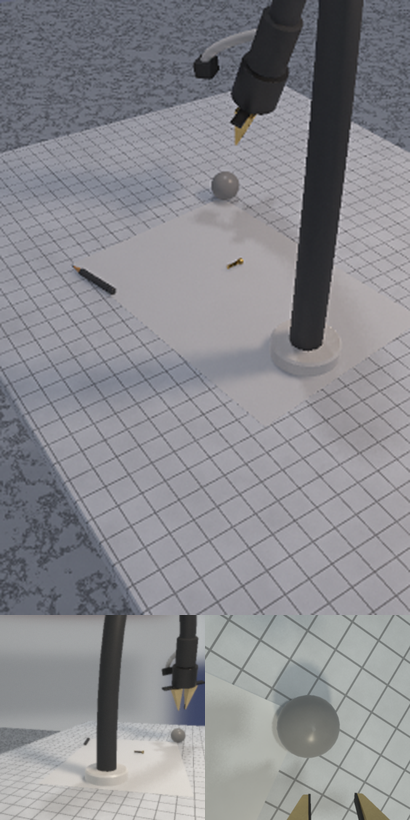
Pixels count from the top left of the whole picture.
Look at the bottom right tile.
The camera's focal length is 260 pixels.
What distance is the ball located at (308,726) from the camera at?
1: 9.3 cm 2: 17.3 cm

2

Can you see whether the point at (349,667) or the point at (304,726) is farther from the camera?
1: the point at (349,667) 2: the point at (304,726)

1

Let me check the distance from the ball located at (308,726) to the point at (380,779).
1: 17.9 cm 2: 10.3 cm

2

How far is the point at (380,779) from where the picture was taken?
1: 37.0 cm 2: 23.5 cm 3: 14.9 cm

2

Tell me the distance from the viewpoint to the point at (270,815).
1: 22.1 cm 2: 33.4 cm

1

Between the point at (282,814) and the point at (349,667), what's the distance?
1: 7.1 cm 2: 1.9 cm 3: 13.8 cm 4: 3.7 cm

3

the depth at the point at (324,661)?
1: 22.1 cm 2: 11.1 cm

1

